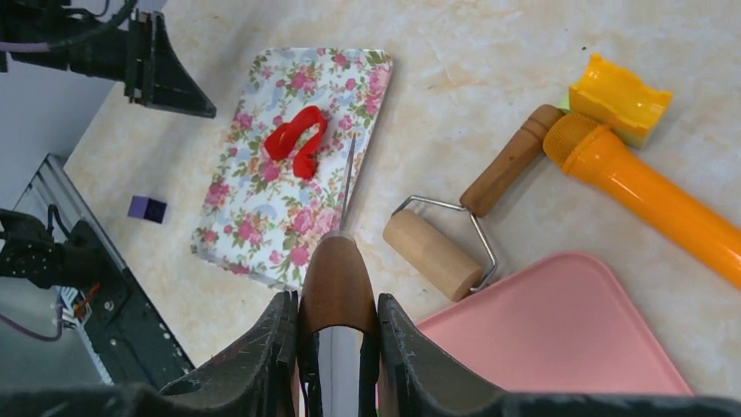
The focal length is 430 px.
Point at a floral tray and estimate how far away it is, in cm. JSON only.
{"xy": [271, 209], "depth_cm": 53.0}
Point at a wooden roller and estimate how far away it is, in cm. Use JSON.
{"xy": [441, 261], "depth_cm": 38.1}
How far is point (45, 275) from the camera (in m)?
0.58
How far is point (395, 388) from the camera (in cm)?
8.4
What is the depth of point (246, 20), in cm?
63.2
